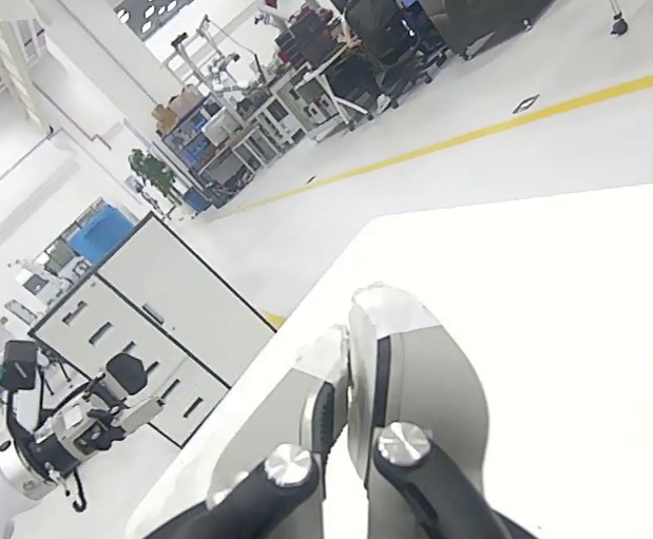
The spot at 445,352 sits 0.1 m from the camera.
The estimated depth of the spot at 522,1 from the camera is 3.6 m.
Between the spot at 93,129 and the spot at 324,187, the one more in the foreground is the spot at 324,187.
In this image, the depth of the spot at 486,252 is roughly 0.5 m.
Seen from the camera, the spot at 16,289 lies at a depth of 5.6 m.
